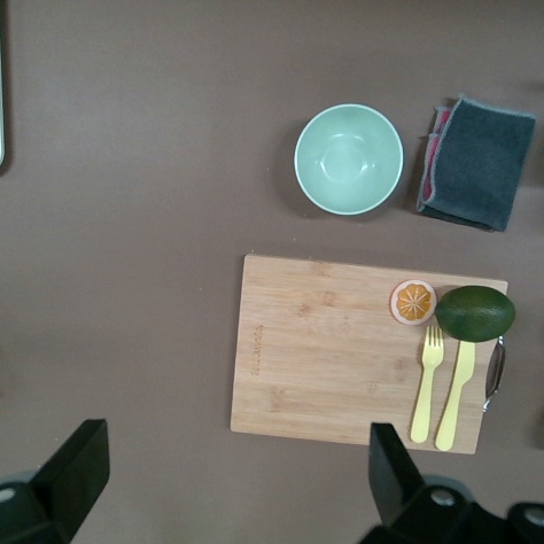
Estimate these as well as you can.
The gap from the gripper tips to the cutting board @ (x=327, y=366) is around 16.6 inches.
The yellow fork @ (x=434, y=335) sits 21.8 inches from the camera.
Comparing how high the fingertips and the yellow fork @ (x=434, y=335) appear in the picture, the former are lower.
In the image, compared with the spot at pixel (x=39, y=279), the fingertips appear lower.
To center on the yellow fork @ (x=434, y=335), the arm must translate right.
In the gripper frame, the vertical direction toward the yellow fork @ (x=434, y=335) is down.
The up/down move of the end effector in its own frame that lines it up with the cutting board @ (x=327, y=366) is 4.3 inches down.
